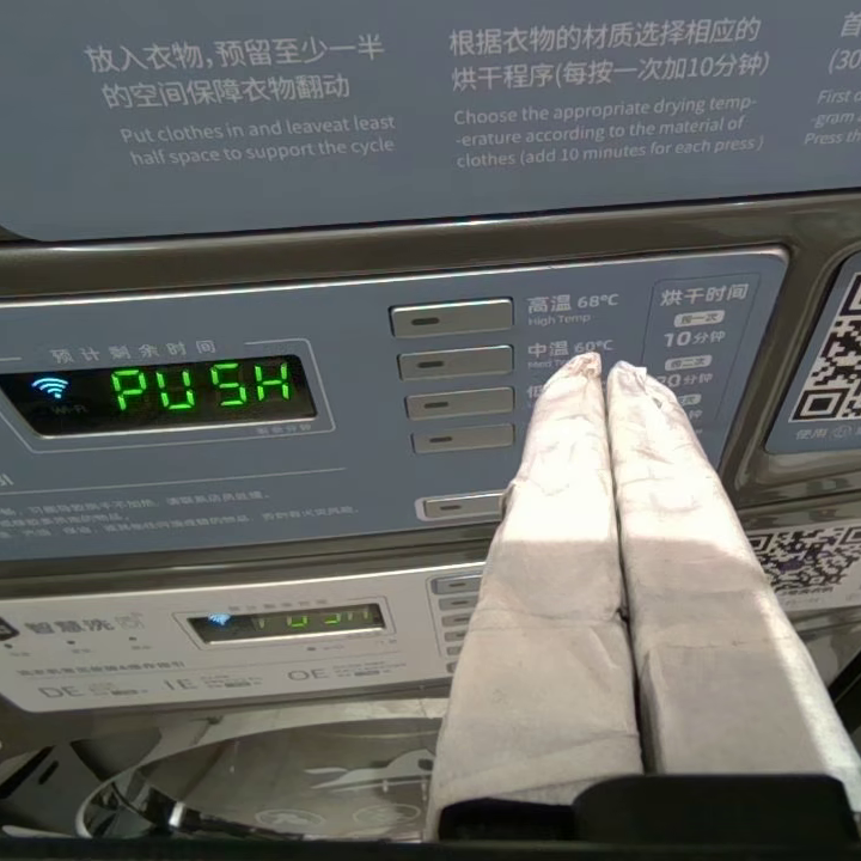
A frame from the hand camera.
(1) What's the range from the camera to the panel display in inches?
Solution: Roughly 7.5 inches.
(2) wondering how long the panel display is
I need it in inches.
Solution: It measures roughly 2.8 inches.
